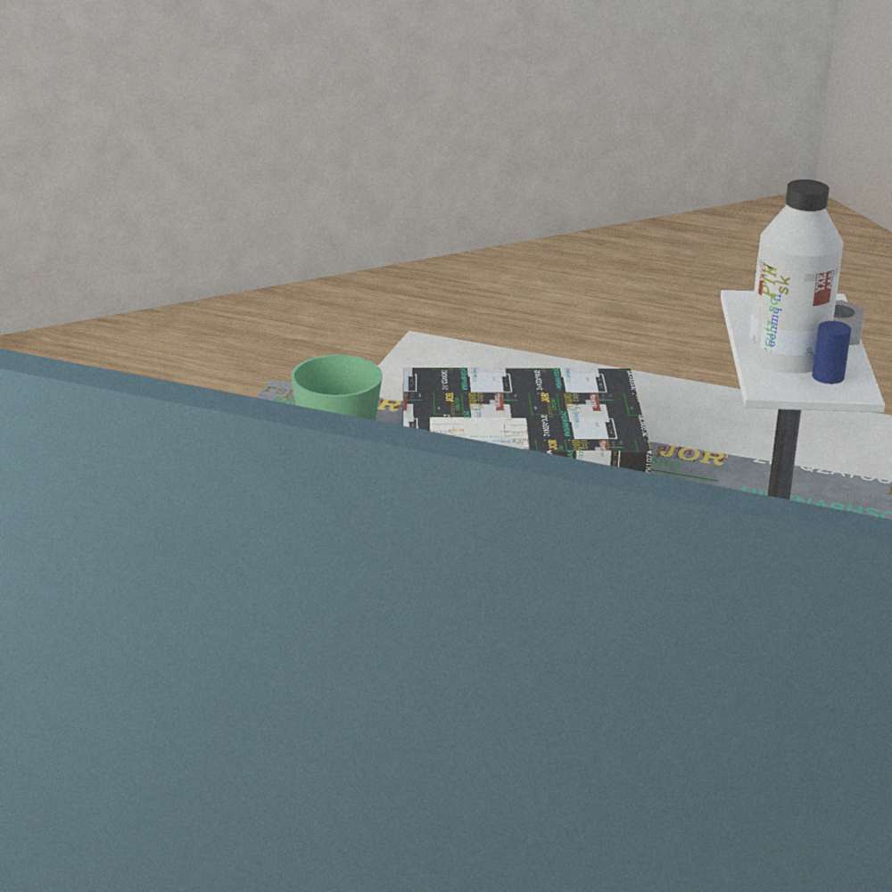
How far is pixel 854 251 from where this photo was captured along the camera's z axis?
4.419 meters

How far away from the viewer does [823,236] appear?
129.7 centimetres

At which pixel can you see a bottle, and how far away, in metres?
[795,280], 1.304 metres

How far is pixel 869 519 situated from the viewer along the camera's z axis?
0.810 m

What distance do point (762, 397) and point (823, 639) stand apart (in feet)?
1.632

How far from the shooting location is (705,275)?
427.6 cm

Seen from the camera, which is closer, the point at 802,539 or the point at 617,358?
the point at 802,539

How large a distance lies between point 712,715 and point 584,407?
801mm

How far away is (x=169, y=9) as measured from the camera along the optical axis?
376.4 cm

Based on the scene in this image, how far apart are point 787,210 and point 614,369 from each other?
1.432 feet

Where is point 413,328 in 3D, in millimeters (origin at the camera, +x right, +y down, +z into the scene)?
(-72, -260, 3993)

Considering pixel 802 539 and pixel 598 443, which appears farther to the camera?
pixel 598 443

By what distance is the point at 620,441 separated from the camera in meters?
1.598

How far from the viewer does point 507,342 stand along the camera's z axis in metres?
3.940

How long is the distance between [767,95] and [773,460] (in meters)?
3.311

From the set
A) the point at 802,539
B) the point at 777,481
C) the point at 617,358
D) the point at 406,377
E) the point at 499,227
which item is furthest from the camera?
the point at 499,227

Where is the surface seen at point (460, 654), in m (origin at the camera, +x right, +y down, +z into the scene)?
(0.007, 0.105, 0.906)

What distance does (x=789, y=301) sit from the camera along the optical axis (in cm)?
131.3
